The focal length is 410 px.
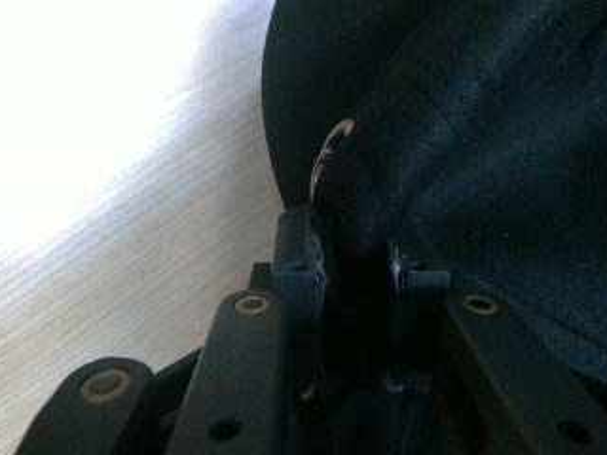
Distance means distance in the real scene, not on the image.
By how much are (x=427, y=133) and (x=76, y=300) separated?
0.146 meters

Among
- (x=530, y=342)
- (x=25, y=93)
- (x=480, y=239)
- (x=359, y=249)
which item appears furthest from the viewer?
(x=480, y=239)

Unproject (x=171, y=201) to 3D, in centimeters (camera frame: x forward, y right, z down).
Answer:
(17.0, -5.4, -1.1)

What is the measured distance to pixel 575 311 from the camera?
0.639ft

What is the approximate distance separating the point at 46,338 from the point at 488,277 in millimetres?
191

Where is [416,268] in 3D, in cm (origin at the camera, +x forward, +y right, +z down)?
(8.1, 2.2, 0.8)

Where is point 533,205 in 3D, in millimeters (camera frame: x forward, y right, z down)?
(197, 111, -11)

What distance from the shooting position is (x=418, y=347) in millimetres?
83

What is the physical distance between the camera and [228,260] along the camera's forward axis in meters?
0.175

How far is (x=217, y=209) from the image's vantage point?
0.571 feet

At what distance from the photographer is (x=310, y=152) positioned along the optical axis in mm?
164

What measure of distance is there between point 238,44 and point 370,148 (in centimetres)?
10.7

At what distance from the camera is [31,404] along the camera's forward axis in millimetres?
160

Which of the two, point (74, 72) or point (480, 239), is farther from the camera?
point (480, 239)

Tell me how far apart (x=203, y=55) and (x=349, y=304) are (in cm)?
13.1

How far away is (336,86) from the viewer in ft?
0.530

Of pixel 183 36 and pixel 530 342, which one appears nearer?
pixel 530 342

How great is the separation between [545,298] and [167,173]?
0.593 ft

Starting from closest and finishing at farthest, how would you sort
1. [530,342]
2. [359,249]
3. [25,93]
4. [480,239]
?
[530,342], [359,249], [25,93], [480,239]

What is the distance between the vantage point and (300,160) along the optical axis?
164mm

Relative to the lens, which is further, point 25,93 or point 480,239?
point 480,239

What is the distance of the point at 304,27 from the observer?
0.536ft
